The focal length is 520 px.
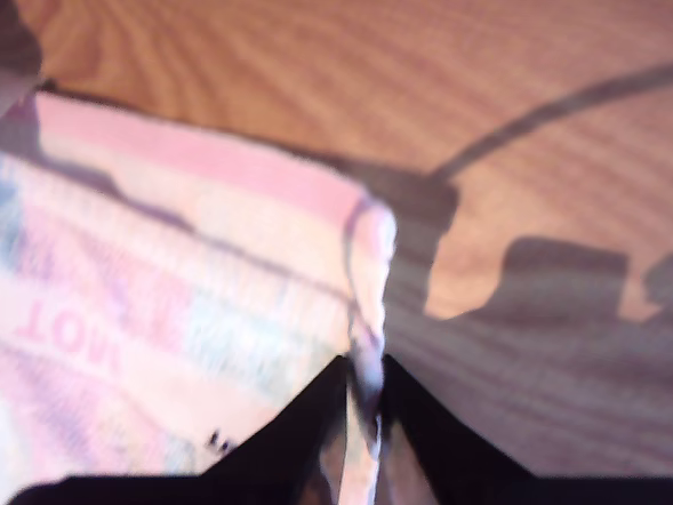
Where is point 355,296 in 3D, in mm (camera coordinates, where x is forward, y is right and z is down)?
(131, 5, 11)

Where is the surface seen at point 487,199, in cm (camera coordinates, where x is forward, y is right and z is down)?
(11.4, 3.4, -1.2)

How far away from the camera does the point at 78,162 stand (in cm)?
18.2

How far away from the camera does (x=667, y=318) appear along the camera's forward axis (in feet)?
0.323

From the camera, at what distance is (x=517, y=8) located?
10.7cm

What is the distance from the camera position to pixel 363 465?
0.442 ft

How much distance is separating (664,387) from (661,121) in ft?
0.169

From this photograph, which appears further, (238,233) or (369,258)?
(238,233)

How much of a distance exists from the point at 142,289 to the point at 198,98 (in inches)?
2.44

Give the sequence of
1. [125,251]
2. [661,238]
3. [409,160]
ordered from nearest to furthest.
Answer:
1. [661,238]
2. [409,160]
3. [125,251]

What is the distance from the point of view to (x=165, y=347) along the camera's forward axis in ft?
0.544

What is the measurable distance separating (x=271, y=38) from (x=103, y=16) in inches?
2.82

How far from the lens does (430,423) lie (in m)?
0.093

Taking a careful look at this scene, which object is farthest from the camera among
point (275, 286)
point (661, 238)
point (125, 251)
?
point (125, 251)

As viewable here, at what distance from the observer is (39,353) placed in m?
0.194

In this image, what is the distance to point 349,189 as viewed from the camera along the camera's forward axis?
0.131 m

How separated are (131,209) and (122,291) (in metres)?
0.027

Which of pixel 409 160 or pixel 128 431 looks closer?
pixel 409 160

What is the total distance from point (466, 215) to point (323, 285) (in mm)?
42

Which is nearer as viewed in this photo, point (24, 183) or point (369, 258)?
point (369, 258)

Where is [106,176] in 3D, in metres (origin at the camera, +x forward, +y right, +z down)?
(0.176, -0.076, -0.025)

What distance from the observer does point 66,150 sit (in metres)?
0.183

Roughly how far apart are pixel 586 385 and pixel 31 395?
0.197 metres
